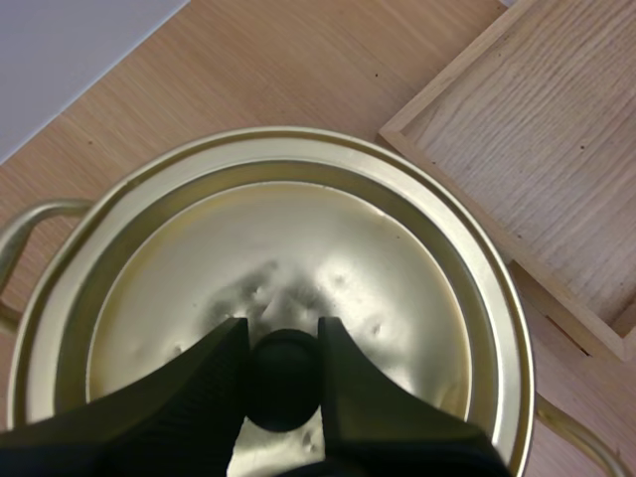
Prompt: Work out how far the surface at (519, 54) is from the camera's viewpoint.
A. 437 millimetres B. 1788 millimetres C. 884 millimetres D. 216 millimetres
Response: D. 216 millimetres

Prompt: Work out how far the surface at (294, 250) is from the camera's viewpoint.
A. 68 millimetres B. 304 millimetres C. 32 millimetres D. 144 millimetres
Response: D. 144 millimetres

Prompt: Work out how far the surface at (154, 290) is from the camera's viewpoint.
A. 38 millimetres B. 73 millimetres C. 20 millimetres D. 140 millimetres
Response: D. 140 millimetres

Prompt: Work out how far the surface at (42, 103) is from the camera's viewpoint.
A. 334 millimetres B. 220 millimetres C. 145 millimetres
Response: B. 220 millimetres

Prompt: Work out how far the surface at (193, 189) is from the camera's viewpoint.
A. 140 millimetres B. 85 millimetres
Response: A. 140 millimetres

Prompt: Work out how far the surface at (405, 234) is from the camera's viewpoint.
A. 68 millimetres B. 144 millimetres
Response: B. 144 millimetres

